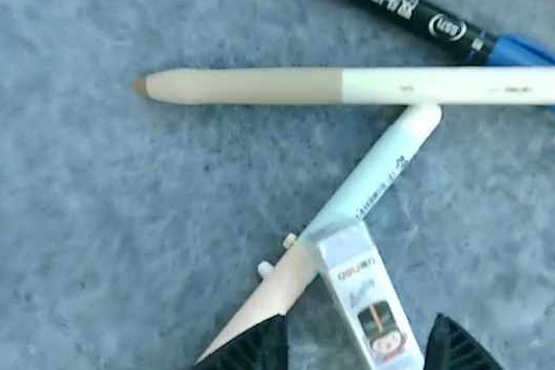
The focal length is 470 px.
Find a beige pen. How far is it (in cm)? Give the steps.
Position in the image: (353, 85)
Edge pixels: (371, 68), (371, 104)
Apparent size = 104 - 68 = 36 px
Physical size: about 1.1 cm
Depth = focal length * physical size / apparent size = 470 * 1.1 / 36 = 14.4 cm
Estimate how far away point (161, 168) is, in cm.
15.7
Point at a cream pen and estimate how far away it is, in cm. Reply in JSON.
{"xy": [337, 213], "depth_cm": 14.7}
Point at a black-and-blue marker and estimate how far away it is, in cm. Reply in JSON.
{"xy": [478, 30], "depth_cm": 14.8}
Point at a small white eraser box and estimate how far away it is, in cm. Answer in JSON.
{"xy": [379, 333], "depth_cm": 14.0}
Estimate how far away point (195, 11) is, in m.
0.16
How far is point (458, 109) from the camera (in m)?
0.16
